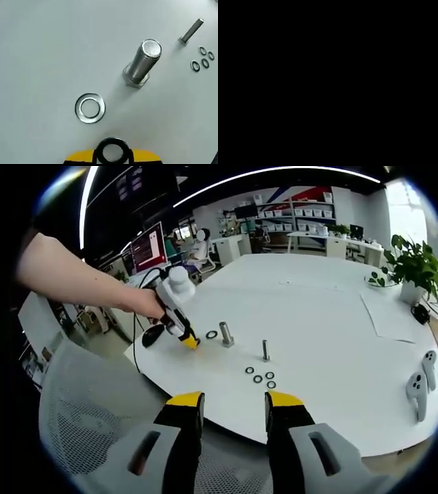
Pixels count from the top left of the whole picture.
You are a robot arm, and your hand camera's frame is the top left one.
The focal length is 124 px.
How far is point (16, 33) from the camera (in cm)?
16.8
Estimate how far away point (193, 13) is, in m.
0.189
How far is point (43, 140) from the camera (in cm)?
13.6
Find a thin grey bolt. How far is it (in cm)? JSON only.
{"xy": [189, 31], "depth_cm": 13.8}
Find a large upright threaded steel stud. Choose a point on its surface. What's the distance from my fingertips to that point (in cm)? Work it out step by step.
Where the fingertips would meet: pixel (108, 142), depth: about 12.4 cm
Large upright threaded steel stud: pixel (143, 62), depth: about 9.7 cm
Ahead = object depth - fingertip depth = 9.7 - 12.4 = -2.7 cm
Right of the fingertips: about 2.9 cm
Down from the fingertips: about -7.7 cm
Total distance = sqrt(ahead^2 + right^2 + down^2) = sqrt((-2.7)^2 + 2.9^2 + (-7.7)^2) = 8.7 cm
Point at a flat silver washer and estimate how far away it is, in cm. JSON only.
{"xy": [89, 108], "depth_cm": 14.5}
